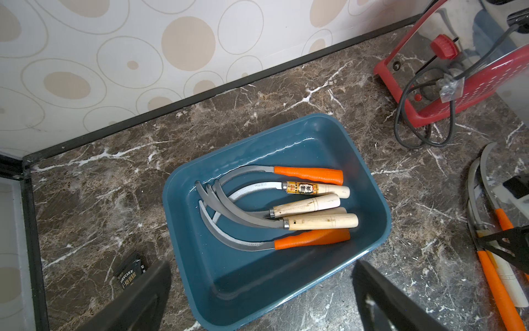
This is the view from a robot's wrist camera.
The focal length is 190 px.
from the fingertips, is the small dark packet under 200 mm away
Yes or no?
no
